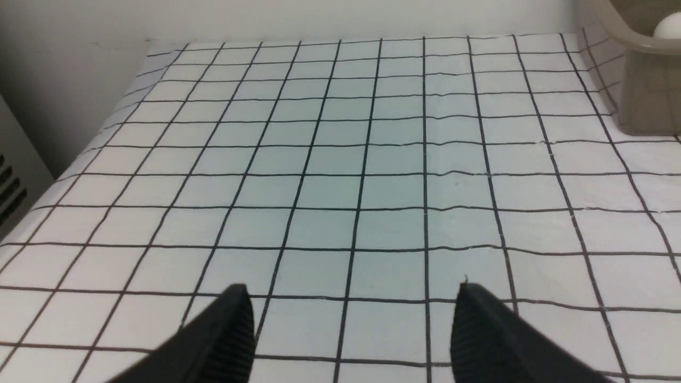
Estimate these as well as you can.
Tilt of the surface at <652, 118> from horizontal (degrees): 76°
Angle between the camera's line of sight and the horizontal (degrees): 40°
